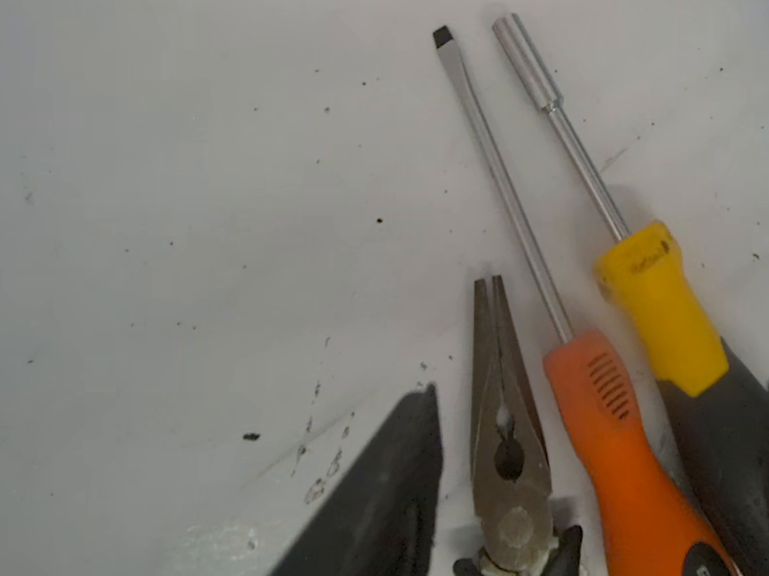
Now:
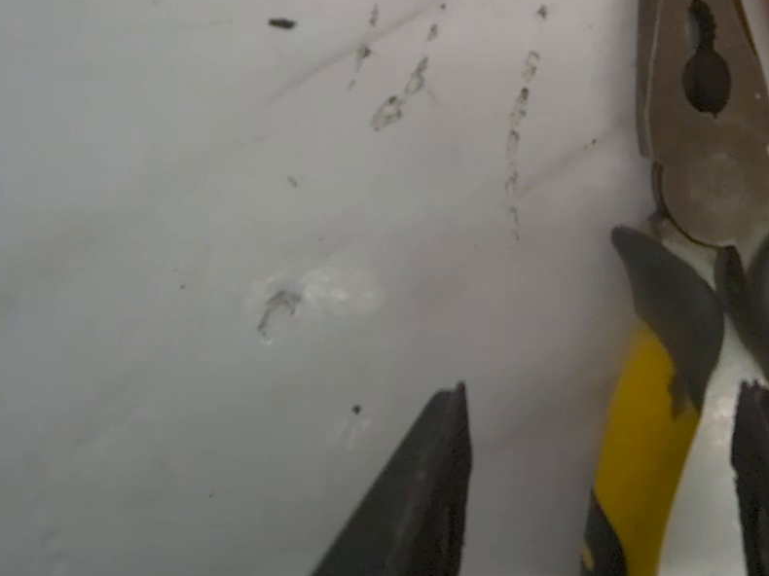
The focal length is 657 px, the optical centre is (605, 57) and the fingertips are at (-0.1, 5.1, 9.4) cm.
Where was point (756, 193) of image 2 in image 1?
[540, 531]
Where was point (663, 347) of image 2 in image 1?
out of view
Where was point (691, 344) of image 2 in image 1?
out of view
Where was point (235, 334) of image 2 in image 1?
out of view
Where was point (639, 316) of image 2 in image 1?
out of view
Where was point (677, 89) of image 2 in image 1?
[491, 466]
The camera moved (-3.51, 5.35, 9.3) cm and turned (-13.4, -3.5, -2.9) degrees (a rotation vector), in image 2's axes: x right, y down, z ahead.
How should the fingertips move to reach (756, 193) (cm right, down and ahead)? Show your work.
Same point in image 1: (540, 531)
Lens distortion: small
Without the rotation = (540, 531) rotated by (13.4, 3.5, 2.9) degrees = (569, 324)
Parallax in x = 569 - 756 = -187 px
Pixels from centre = 569 - 605 = -36 px
Depth = (focal length · move right - pixels from centre · move ahead) / parallax = (657 · (-3.51) - (-36) · 9.3) / (-187) = (-2306.07 - (-334.8)) / (-187) = -1971.27 / (-187) = 10.5 cm
Right of the camera ≈ 2.5 cm
Down from the camera ≈ 2.0 cm
Offset = (right, down, depth) - fingertips = (2.5, 2.0, 10.5) - (-0.1, 5.1, 9.4) = (2.6, -3.1, 1.1) cm
Between the fingers? no
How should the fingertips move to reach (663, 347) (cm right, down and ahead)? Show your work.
Same point in image 1: out of view, so can't triangulate
Estimated depth ≈ 10.2 cm
Right of the camera ≈ 0.9 cm
Down from the camera ≈ 4.2 cm
Offset = (right, down, depth) - fingertips = (0.9, 4.2, 10.2) - (-0.1, 5.1, 9.4) = (1.0, -0.9, 0.8) cm
Between the fingers? maybe
